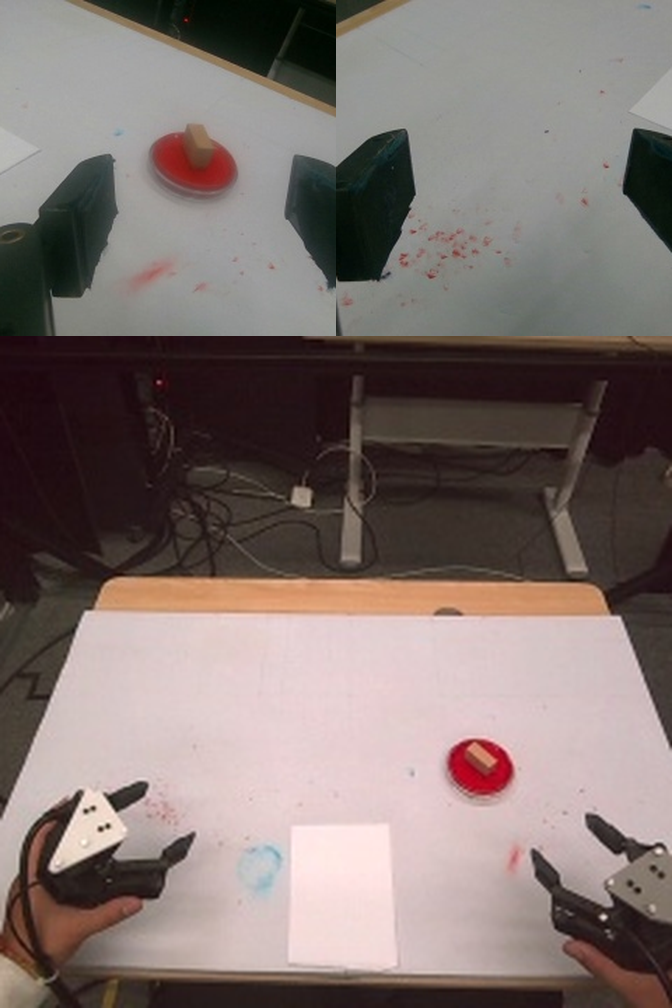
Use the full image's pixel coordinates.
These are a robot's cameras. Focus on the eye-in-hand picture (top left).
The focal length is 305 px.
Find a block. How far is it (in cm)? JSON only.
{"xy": [198, 145], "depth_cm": 24.3}
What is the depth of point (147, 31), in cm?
59.5
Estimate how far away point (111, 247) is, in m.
0.200
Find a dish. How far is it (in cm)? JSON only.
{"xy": [217, 175], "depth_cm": 25.7}
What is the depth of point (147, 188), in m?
0.249
